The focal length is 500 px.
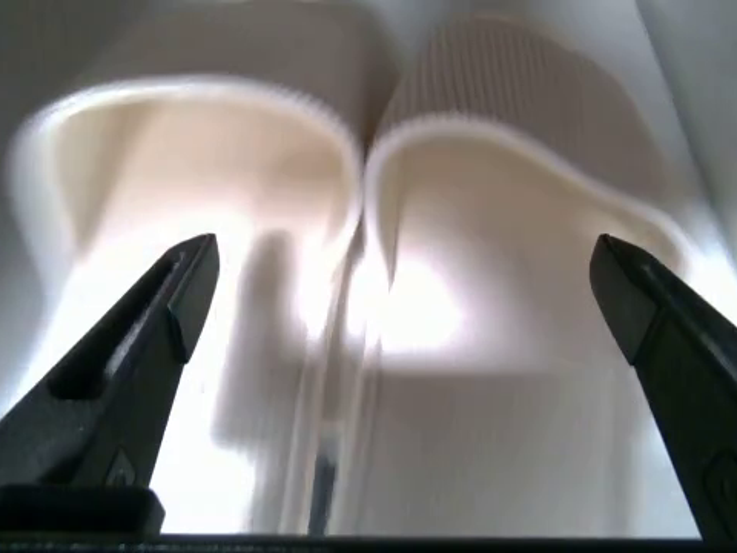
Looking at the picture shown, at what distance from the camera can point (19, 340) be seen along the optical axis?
0.160m

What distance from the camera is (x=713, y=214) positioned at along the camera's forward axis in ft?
0.610

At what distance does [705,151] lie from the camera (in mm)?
193

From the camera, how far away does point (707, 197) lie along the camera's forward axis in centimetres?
19.0

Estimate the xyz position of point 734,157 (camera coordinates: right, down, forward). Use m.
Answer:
(0.131, -0.042, 0.179)

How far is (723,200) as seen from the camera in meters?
0.182

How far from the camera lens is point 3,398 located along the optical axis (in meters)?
0.153

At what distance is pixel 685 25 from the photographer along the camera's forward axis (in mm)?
208

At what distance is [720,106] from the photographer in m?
0.186

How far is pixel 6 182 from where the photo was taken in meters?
0.180
